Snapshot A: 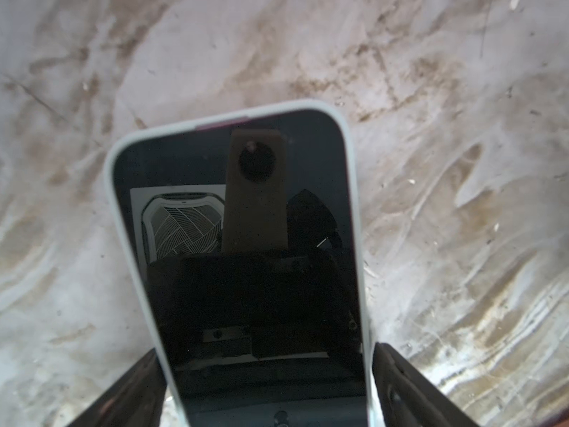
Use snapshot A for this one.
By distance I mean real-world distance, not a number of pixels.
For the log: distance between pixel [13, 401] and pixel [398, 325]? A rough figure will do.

Around 16 centimetres

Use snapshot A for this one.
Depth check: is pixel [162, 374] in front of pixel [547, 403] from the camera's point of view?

Yes

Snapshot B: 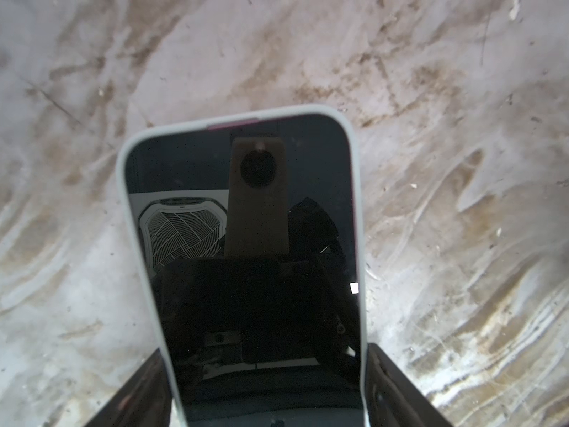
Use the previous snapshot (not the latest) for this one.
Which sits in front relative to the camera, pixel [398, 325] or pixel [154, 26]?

Pixel [154, 26]

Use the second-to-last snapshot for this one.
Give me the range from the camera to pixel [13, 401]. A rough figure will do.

Around 9 centimetres

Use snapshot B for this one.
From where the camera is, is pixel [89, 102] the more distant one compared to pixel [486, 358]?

No

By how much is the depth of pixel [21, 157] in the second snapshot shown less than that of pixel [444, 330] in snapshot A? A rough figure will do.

3 centimetres

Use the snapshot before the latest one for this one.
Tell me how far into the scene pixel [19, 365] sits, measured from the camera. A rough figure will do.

Around 8 centimetres

